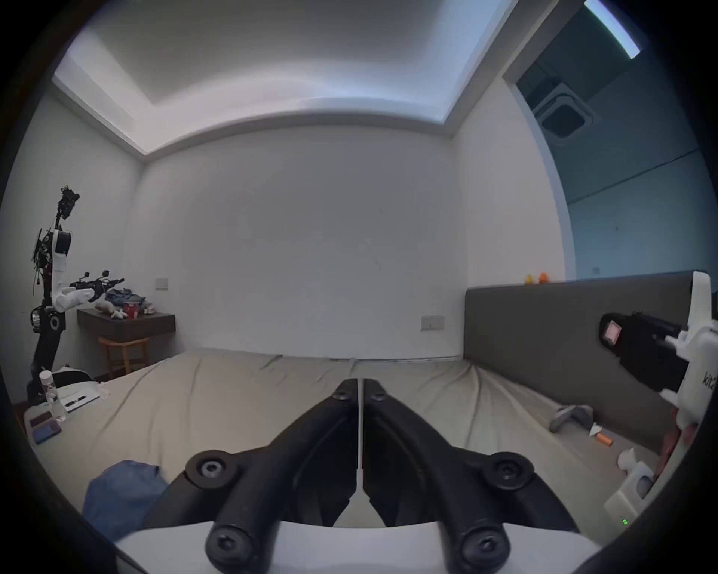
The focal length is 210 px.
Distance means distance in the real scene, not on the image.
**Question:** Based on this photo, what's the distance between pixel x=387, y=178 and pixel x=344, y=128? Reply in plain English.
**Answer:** Approximately 0.61 m.

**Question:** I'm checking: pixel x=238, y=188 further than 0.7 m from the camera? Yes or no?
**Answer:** yes

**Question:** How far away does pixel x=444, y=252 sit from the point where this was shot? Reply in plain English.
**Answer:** Maybe 1.44 m.

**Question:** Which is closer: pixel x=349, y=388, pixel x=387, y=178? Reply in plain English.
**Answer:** It's pixel x=349, y=388.

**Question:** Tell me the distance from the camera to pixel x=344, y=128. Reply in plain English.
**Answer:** Maybe 1.44 m.

